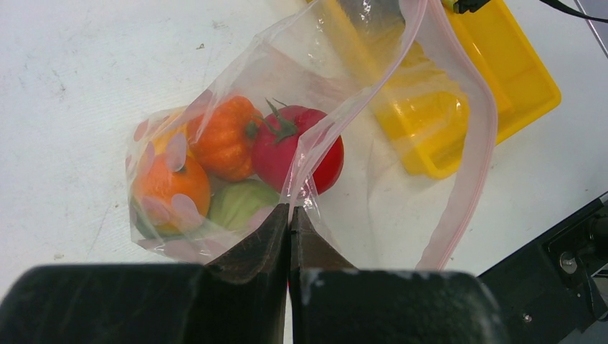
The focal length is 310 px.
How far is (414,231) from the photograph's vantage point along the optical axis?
402 millimetres

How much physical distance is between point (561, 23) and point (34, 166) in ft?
2.643

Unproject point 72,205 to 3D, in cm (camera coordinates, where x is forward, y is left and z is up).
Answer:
(32.2, 24.2, -3.1)

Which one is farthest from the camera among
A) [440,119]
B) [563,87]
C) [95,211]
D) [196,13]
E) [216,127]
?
[563,87]

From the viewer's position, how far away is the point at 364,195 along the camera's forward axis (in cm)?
39.6

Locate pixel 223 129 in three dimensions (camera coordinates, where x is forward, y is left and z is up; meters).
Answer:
(0.257, 0.065, 0.039)

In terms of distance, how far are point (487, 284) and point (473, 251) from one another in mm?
44

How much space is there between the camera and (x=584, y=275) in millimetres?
439

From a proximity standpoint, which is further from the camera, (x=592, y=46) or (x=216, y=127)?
(x=592, y=46)

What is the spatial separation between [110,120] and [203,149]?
16.8 cm

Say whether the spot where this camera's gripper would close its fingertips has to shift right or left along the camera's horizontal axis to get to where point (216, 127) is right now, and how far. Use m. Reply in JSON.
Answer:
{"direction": "left", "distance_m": 0.066}

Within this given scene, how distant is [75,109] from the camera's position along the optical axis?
34.0 centimetres

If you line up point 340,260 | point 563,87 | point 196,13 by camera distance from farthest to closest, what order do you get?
point 563,87
point 196,13
point 340,260

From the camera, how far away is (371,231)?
15.32 inches

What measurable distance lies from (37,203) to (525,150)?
63.3 centimetres

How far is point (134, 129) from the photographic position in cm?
35.0

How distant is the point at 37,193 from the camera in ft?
1.041

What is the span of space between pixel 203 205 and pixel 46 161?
0.681ft

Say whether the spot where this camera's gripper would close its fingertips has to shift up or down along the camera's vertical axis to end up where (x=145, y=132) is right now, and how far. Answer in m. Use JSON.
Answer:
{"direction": "up", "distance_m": 0.066}

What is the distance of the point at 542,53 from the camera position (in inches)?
20.16

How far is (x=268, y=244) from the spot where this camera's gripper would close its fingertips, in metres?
0.055

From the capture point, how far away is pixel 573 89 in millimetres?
512

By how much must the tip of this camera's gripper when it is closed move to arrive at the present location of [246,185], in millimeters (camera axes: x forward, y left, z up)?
(112, 42, 9)

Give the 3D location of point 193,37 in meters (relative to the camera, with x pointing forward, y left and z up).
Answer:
(0.386, 0.137, 0.173)

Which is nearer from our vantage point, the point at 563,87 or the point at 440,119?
the point at 440,119

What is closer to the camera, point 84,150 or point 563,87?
point 84,150

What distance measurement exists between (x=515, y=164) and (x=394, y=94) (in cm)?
21.6
